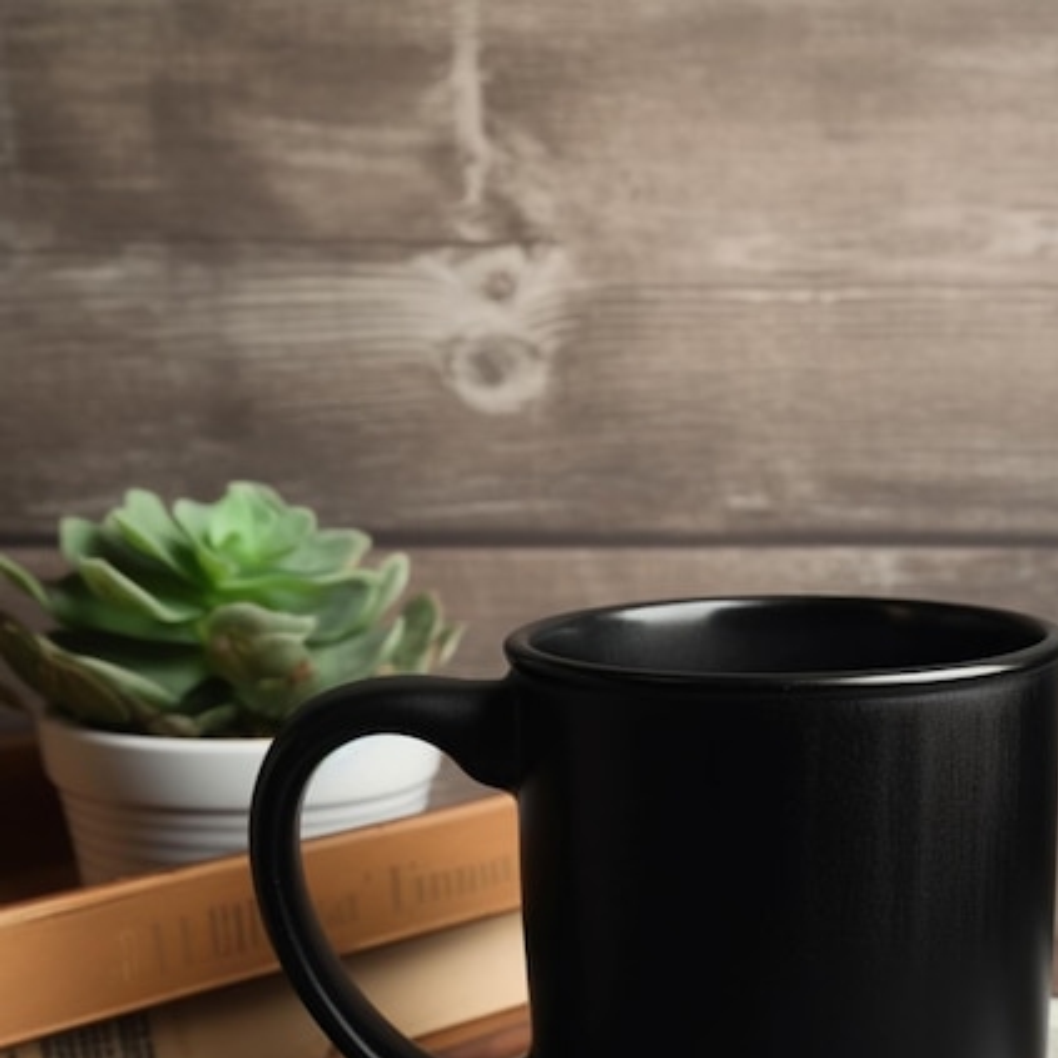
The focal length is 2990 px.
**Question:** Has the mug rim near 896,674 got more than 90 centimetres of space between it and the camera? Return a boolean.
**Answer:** False

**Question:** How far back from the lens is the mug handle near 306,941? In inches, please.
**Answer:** Roughly 18.2 inches from the viewpoint.

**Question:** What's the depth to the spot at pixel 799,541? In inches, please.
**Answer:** It's about 24.9 inches away.

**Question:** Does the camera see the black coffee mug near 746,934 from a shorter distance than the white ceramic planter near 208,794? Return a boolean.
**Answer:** True

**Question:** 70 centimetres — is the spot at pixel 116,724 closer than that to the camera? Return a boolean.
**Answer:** True

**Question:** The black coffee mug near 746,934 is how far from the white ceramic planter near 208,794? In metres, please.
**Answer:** I'd say 0.130 metres.

